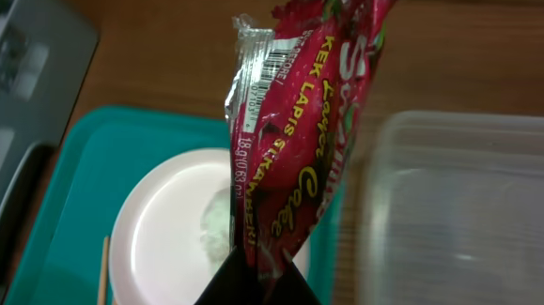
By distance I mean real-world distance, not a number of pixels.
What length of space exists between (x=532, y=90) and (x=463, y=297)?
21.2 centimetres

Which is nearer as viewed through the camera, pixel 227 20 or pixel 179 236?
pixel 179 236

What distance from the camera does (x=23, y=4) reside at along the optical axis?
0.939ft

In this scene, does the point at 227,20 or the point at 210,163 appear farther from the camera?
the point at 227,20

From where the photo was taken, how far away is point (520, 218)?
276 mm

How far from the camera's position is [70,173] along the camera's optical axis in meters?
0.327

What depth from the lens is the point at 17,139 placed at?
29.8 centimetres

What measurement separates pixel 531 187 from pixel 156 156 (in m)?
0.360

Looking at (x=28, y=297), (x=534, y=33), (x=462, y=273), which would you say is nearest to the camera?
(x=462, y=273)

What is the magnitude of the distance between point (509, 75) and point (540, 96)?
3.3 centimetres

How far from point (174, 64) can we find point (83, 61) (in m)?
0.116

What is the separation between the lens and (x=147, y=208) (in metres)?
0.299

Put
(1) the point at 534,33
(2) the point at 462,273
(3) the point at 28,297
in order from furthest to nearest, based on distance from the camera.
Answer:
(1) the point at 534,33 > (3) the point at 28,297 > (2) the point at 462,273

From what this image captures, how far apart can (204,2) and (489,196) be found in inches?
14.75

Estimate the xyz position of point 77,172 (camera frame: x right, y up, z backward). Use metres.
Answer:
(-0.218, -0.022, -0.330)

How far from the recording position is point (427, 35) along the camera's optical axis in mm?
337

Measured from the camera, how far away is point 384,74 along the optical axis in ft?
1.083

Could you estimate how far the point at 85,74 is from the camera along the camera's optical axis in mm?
368

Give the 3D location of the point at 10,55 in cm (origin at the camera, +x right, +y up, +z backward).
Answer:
(-25.5, 9.5, -28.2)

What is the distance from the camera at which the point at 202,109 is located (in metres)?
0.339

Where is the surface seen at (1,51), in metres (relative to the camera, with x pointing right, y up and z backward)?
(-0.257, 0.096, -0.274)

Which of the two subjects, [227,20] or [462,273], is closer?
[462,273]

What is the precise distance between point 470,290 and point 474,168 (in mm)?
106
